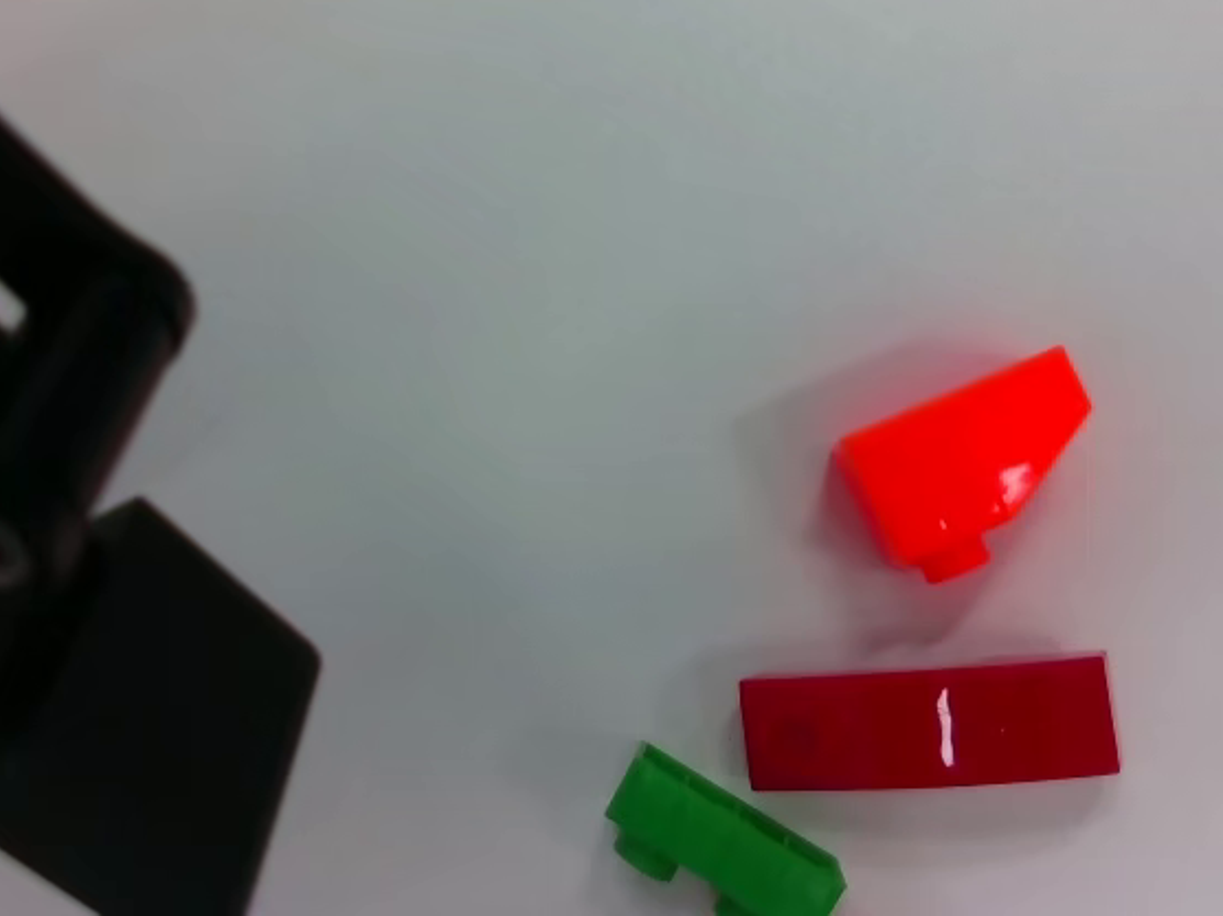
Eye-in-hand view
Prompt: In a horizontally flipped copy of this photo, which side would the red block at (x=1000, y=723) be on compared with the green block at (x=675, y=818), left or right?
Response: left

Prompt: If the green block at (x=675, y=818) is to end up where the red block at (x=1000, y=723) is now, must it go left or right in the camera view?
Response: right

